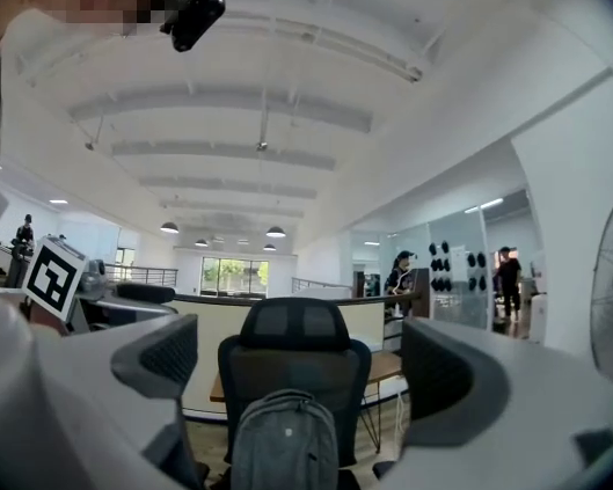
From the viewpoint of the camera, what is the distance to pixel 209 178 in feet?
14.215

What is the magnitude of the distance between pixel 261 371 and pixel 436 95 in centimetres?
262.8

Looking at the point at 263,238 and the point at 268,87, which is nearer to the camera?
the point at 268,87

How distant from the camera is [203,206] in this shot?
17.692ft

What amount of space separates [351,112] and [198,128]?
274.5 centimetres

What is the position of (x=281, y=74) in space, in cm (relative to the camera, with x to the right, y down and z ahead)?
(-30.2, -218.0, 165.3)

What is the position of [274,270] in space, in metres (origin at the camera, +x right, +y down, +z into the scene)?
(-1.256, 1.005, 6.735)

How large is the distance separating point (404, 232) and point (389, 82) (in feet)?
11.425

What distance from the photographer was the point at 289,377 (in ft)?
1.647

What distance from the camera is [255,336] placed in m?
0.522

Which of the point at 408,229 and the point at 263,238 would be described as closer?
the point at 408,229

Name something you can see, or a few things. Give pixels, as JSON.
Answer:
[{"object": "backpack", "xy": [285, 454]}]

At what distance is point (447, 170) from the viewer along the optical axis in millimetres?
1346

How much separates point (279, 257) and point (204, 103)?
562.0 cm

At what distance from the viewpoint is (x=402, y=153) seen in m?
1.907

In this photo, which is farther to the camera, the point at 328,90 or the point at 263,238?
the point at 263,238

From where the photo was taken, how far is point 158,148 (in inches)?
108.44

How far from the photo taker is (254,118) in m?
2.432
